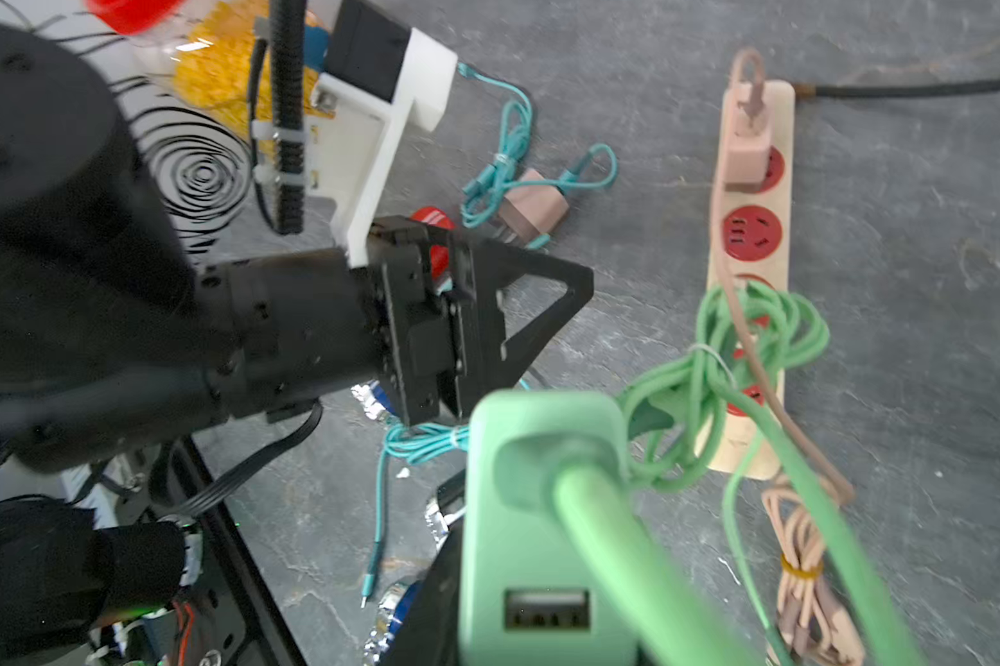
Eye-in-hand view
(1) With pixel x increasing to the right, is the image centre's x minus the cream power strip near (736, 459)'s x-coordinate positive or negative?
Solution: negative
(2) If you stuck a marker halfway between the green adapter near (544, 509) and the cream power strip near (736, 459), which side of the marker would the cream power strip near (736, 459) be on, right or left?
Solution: right
